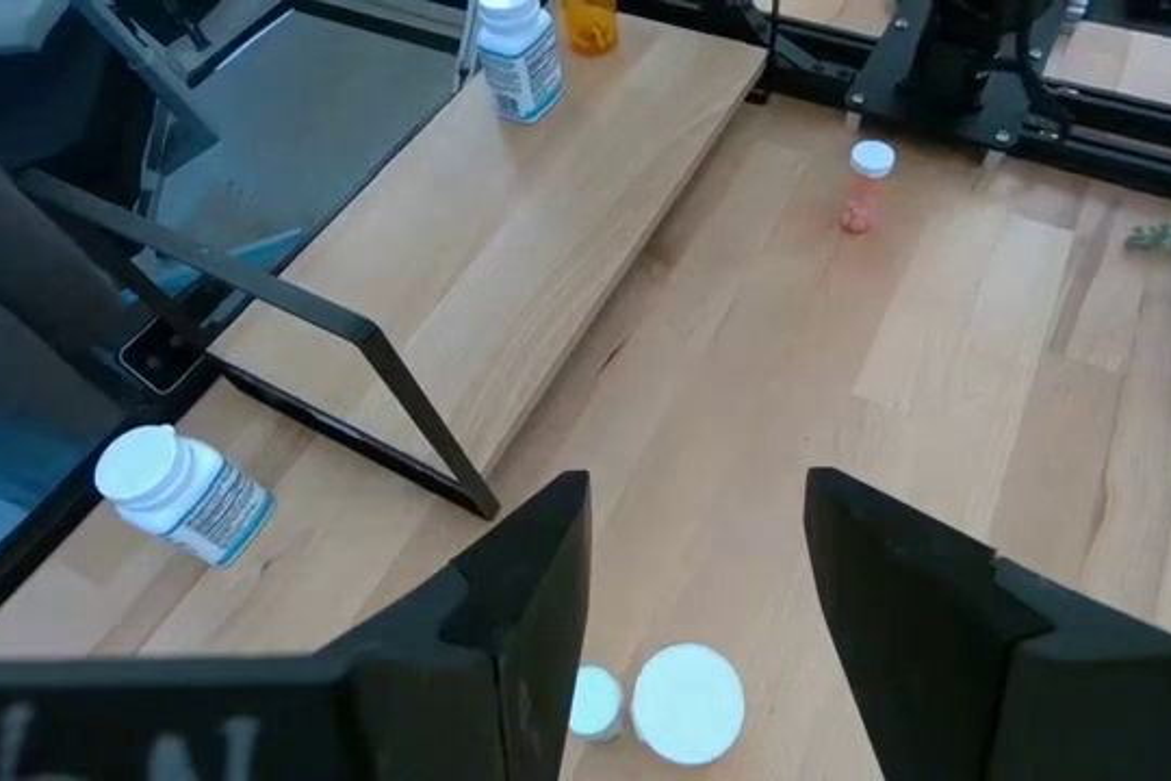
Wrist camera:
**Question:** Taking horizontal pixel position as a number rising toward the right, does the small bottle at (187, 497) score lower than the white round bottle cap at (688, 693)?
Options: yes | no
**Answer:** yes

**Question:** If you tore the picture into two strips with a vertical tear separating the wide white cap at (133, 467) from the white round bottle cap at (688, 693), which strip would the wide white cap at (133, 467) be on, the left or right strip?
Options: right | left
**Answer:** left

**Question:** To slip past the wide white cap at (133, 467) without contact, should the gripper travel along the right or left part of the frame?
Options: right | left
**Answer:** right

